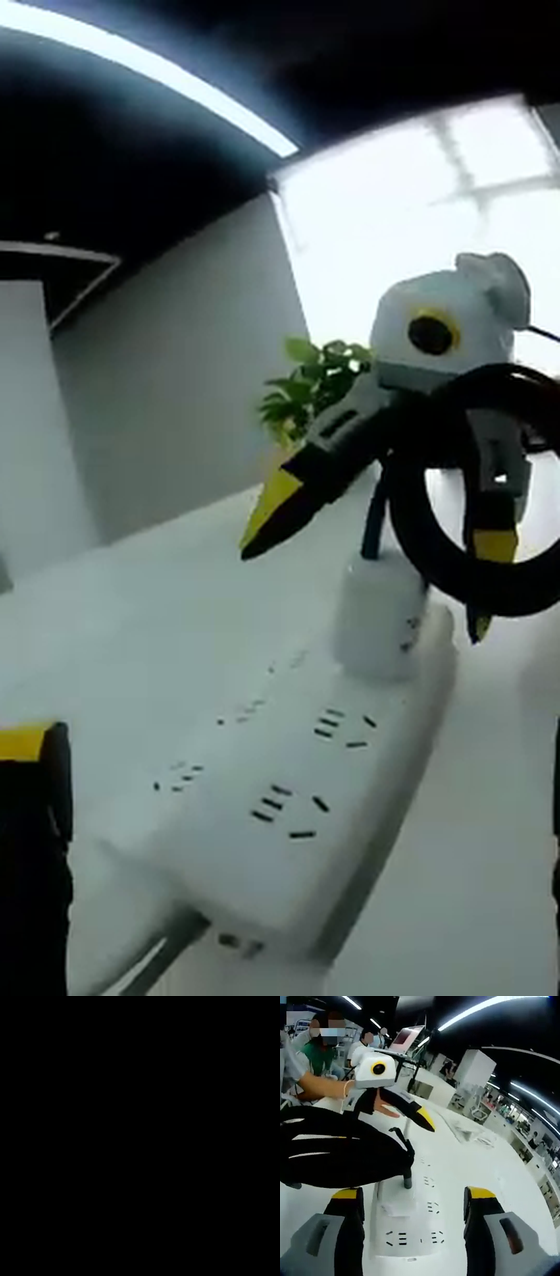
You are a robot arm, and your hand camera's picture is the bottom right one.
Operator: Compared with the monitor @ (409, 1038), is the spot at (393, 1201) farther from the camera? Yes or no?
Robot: No.
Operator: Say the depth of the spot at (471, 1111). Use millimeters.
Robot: 3127 mm.
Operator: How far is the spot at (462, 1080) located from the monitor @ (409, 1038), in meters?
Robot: 4.316 m.
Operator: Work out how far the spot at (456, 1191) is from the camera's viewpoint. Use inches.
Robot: 9.1 in.
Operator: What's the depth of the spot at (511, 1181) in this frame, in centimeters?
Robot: 36.5 cm.
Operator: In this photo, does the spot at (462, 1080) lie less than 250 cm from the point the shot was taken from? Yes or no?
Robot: No.
